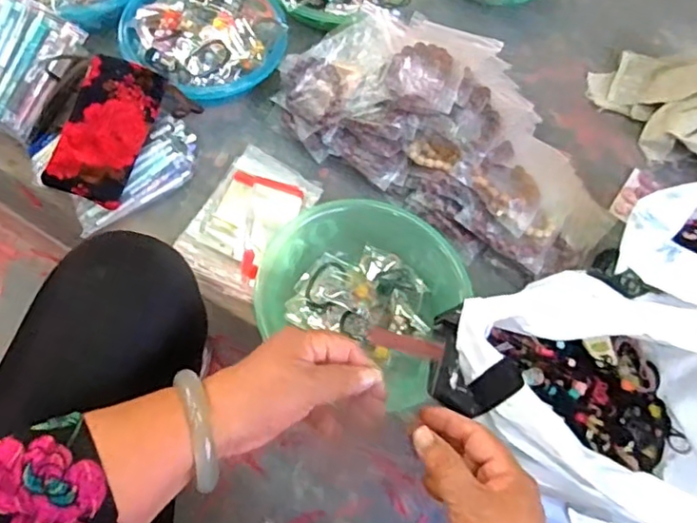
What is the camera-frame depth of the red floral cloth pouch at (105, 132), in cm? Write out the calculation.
Edge pixels: (124, 59), (62, 191)
Actual size parallel to the image plane ≈ 17.6 cm
Size in the image = √((124 - 62)² + (191 - 59)²) = 146 px
Focal length ≈ 600 px
Depth = focal length × actual size / size in the image = 600 × 17.6 / 146 = 72.3 cm
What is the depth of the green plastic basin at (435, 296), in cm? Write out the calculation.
Edge pixels: (258, 270), (429, 369)
Actual size parallel to the image plane ≈ 23.0 cm
Size in the image = √((429 - 258)² + (369 - 270)²) = 198 px
Depth = focal length × actual size / size in the image = 600 × 23.0 / 198 = 69.7 cm
